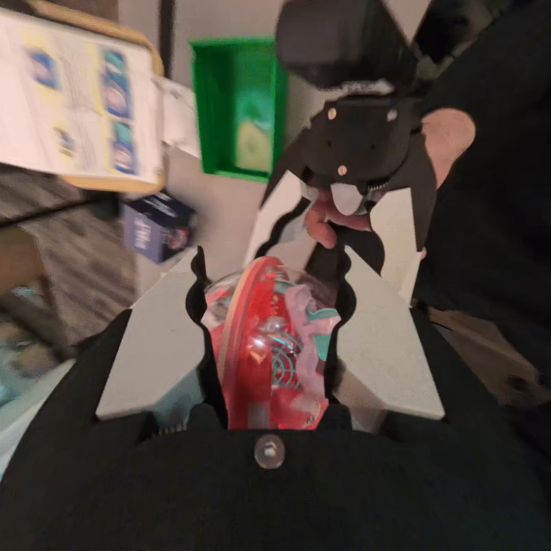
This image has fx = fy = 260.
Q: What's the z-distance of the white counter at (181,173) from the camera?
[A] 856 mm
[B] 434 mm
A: [A]
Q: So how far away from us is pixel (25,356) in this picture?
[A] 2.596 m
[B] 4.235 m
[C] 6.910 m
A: [B]
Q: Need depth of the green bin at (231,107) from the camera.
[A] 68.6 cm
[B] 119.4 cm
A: [A]
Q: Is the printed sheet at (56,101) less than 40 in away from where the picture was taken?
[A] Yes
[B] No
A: [A]
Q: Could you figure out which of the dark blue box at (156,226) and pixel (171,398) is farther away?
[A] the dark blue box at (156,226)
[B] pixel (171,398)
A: [A]
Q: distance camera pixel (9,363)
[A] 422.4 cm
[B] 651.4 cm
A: [A]
